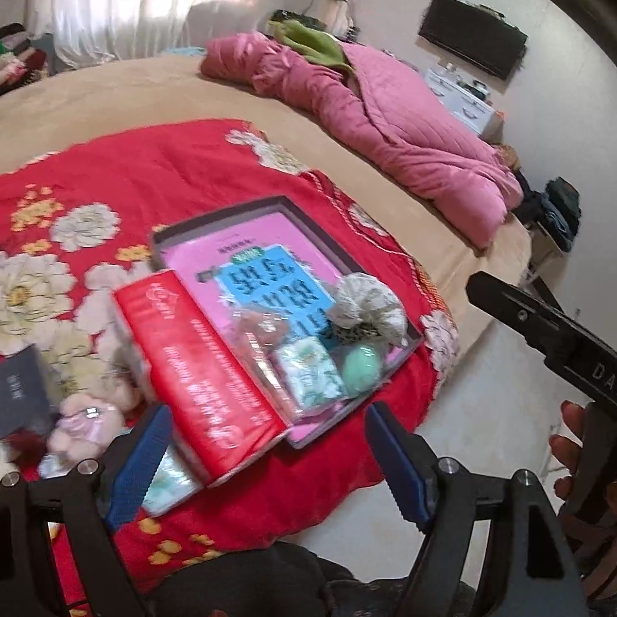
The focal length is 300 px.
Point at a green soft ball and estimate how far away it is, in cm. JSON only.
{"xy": [364, 368], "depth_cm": 30.0}
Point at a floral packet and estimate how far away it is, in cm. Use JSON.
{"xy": [171, 480], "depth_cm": 21.3}
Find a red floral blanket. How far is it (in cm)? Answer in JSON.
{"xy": [157, 161], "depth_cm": 47.5}
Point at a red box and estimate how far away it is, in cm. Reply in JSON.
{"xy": [196, 365], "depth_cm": 21.9}
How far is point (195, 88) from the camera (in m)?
0.77
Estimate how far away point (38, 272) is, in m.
0.31
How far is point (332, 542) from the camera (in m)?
0.65
